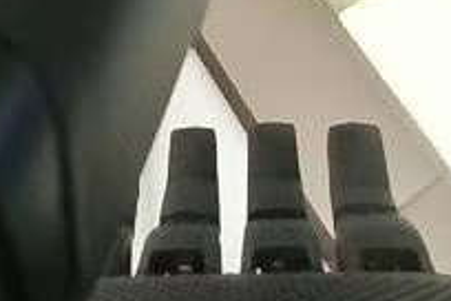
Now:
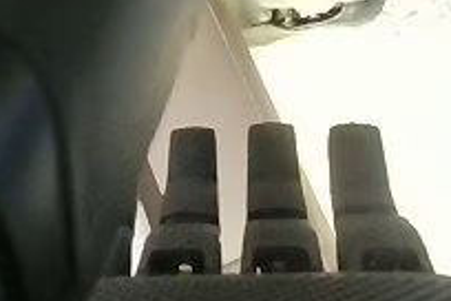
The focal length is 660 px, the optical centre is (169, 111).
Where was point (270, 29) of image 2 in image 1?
out of view
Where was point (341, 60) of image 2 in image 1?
[417, 13]
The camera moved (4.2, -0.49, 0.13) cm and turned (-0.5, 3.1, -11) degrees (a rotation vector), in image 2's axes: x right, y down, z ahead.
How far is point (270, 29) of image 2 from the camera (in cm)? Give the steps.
Same point in image 1: out of view, so can't triangulate
Depth by eye ~ 56.0 cm
